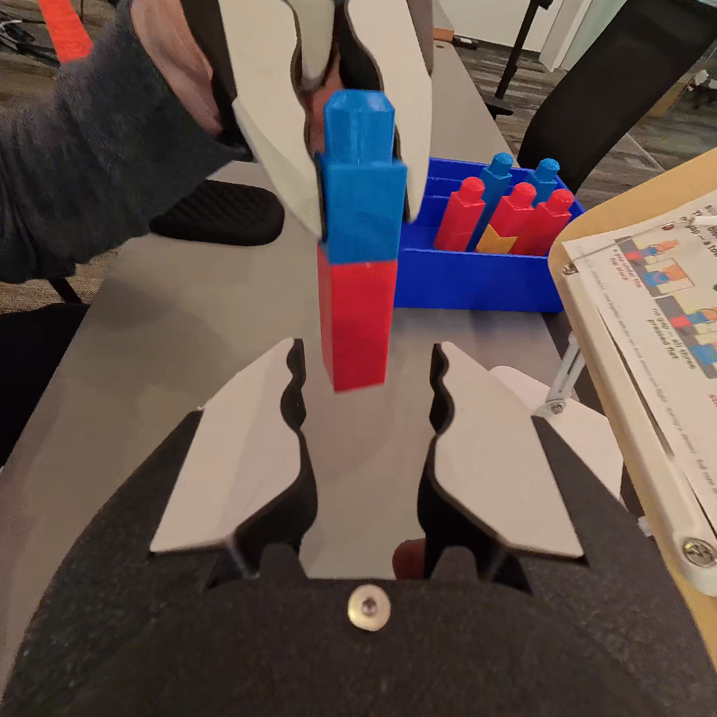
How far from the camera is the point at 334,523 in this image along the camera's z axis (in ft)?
0.955

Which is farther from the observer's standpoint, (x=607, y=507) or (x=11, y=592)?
(x=11, y=592)

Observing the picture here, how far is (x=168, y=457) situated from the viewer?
0.250 feet

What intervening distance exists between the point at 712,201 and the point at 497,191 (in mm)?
276

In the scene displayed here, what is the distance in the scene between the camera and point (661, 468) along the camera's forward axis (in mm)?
164

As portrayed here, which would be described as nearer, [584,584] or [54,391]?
[584,584]

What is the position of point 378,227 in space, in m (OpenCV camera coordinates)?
(0.008, -0.054, 0.144)

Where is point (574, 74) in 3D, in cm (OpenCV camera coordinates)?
(70.6, -92.4, 114.0)

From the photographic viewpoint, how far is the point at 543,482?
7.0cm

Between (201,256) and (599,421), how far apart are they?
537 millimetres

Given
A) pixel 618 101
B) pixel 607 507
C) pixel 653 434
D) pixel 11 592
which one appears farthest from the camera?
pixel 618 101

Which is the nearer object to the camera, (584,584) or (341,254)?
(584,584)

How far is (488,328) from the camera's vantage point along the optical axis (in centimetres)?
46.1

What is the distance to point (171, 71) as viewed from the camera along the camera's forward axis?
8.30 inches

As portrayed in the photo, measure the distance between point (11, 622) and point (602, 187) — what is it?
11.046 ft

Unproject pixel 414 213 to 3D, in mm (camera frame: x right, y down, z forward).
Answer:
(25, -64, 153)

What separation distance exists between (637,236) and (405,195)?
21.2 centimetres

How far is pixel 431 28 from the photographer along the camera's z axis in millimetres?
146

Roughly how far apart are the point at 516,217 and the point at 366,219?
0.366m

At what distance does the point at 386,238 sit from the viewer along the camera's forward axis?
0.148 meters

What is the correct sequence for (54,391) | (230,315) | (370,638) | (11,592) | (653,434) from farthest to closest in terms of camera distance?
(230,315)
(54,391)
(11,592)
(653,434)
(370,638)

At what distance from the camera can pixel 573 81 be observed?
1136 mm

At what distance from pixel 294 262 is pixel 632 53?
3.974 ft
